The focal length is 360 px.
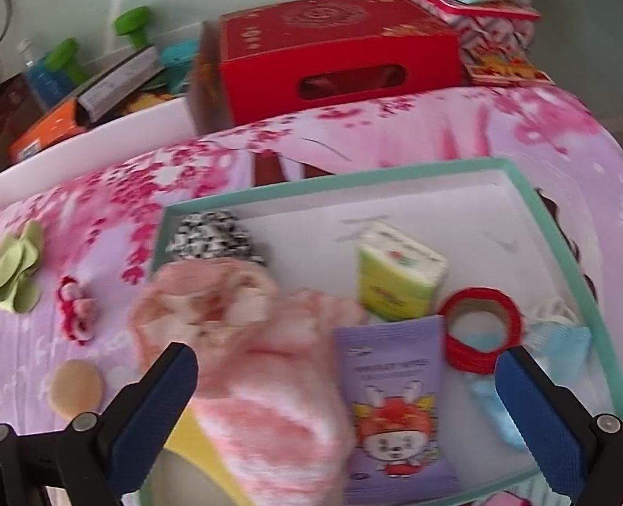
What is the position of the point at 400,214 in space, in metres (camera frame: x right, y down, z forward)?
(0.068, -0.029, 0.270)

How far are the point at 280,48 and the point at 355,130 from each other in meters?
0.166

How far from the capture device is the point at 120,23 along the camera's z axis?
448 millimetres

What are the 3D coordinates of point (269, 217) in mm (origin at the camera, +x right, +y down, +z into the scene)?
(-33, -28, 283)

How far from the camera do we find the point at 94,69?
1.741 ft

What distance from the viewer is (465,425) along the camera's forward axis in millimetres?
176

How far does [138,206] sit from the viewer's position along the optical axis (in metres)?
0.314

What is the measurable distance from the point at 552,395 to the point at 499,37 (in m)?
0.601

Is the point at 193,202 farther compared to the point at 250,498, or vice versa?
the point at 193,202

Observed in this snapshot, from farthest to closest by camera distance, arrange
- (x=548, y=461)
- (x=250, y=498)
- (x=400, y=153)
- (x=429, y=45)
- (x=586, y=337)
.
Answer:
(x=429, y=45) > (x=400, y=153) > (x=586, y=337) > (x=250, y=498) > (x=548, y=461)

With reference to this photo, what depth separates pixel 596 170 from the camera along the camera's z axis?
0.271 meters

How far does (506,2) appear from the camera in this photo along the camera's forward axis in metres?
0.424

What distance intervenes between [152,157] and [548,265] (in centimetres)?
39.2

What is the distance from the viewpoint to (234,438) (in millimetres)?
145

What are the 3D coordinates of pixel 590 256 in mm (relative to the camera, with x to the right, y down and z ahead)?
(218, 5, 220)

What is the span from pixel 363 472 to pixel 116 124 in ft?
1.348

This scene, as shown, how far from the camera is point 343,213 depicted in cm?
27.8

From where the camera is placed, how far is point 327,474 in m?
0.133

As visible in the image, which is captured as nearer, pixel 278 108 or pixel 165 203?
pixel 165 203

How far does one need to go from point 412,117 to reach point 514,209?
0.146m

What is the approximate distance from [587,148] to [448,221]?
210 millimetres

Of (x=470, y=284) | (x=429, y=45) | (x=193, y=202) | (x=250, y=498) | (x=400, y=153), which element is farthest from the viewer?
(x=429, y=45)

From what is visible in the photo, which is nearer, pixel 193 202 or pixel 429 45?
pixel 193 202
